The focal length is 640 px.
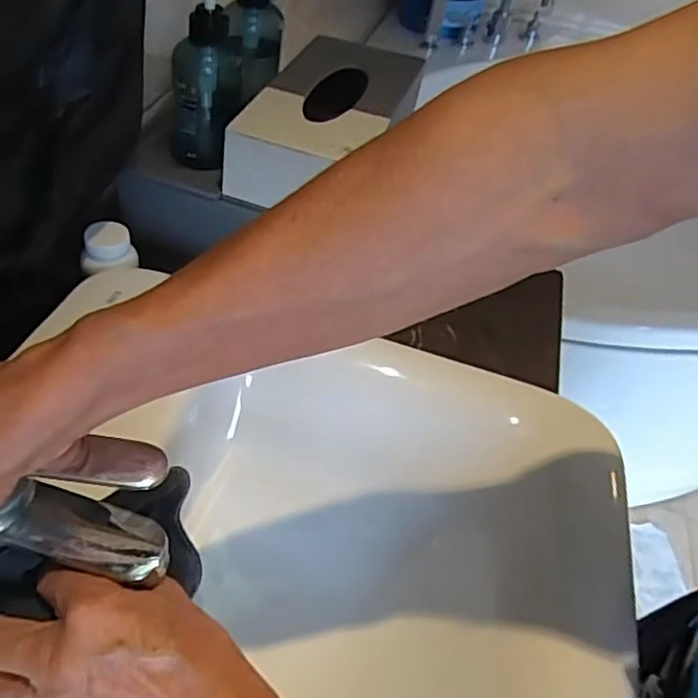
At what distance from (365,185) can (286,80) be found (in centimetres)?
42.8

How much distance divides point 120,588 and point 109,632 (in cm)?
2.2

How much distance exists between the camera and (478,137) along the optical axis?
21.7 centimetres

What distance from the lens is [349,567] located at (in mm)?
490

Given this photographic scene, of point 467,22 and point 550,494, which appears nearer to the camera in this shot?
point 550,494

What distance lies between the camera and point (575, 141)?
0.215 m

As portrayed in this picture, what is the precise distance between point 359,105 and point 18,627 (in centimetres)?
48.7

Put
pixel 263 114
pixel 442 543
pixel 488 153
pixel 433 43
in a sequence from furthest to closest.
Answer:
pixel 433 43, pixel 263 114, pixel 442 543, pixel 488 153

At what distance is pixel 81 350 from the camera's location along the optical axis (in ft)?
0.732

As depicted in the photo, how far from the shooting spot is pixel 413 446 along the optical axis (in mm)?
524

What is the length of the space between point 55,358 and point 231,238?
0.264 ft

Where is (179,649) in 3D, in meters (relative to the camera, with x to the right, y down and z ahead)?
(-0.075, 0.133, 0.276)

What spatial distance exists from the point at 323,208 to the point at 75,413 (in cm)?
12.0

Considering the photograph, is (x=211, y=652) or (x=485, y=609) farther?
(x=485, y=609)

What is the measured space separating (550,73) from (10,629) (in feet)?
1.047

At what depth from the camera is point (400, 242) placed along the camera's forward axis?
0.227 m

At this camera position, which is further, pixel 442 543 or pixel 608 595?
pixel 442 543

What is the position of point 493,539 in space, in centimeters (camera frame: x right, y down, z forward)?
(10.0, 13.5, 47.6)

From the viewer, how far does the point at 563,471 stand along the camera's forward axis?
0.476 m

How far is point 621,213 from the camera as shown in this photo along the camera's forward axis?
8.98 inches

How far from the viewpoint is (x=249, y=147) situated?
20.69 inches

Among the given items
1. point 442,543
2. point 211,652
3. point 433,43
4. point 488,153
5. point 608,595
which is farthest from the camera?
point 433,43

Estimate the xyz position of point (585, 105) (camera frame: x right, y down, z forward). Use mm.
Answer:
(74, -78, 214)
